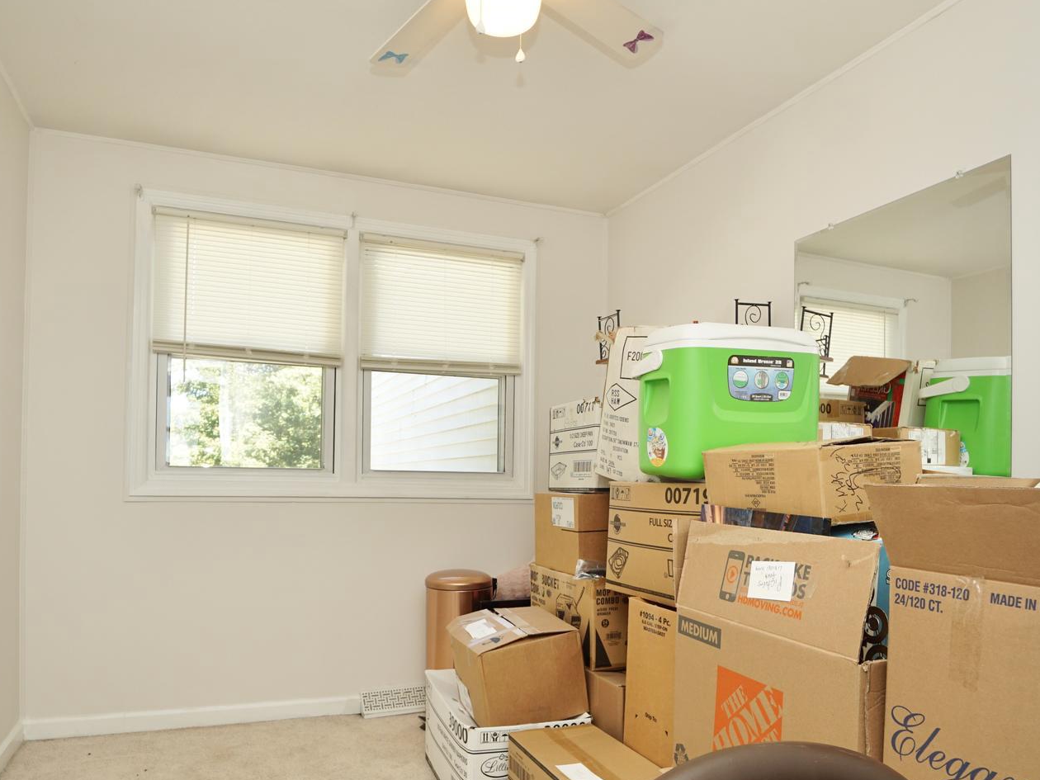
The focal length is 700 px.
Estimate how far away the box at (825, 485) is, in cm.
155.6
